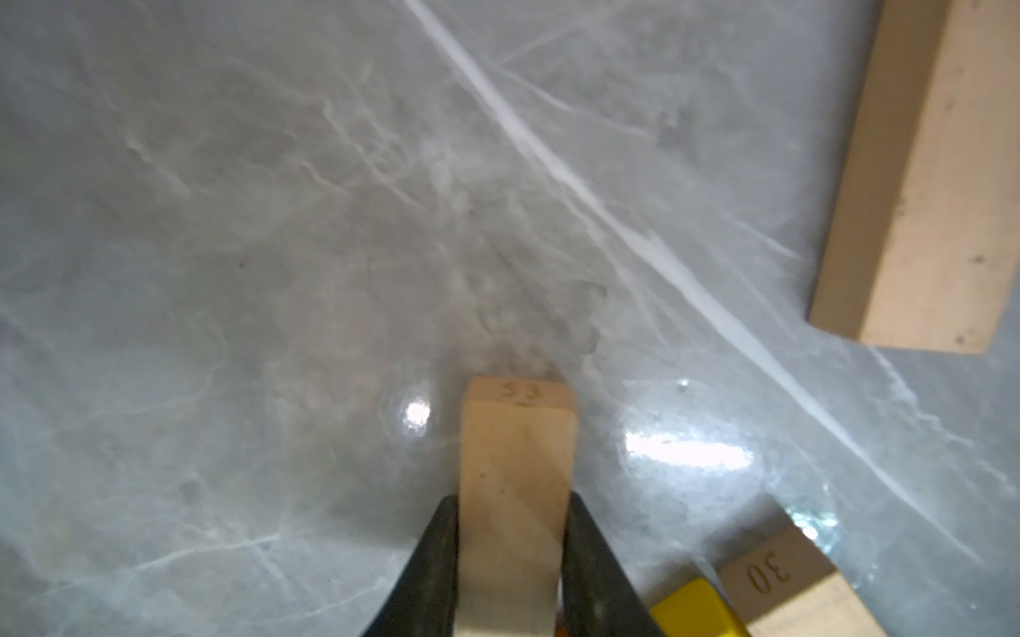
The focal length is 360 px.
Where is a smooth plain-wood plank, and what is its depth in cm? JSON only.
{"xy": [518, 416], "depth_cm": 7.8}
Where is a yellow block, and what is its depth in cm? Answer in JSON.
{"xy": [692, 613], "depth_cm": 9.1}
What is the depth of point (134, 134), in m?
0.083
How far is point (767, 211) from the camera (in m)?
0.079
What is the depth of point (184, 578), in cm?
10.9
